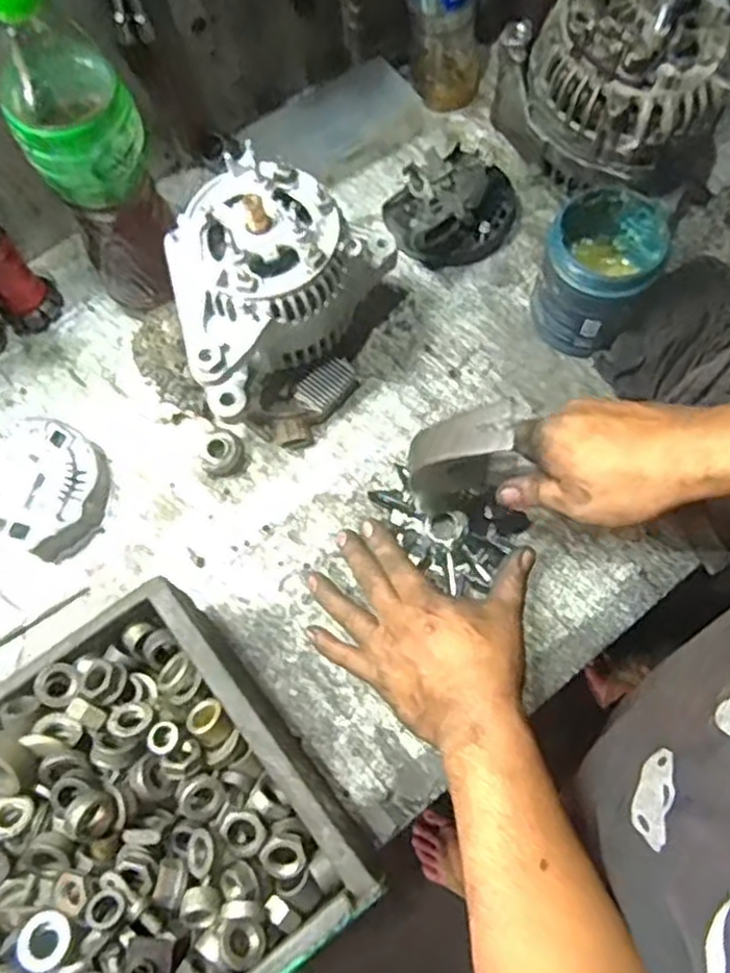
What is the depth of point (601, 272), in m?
0.57
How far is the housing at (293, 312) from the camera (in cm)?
57.6
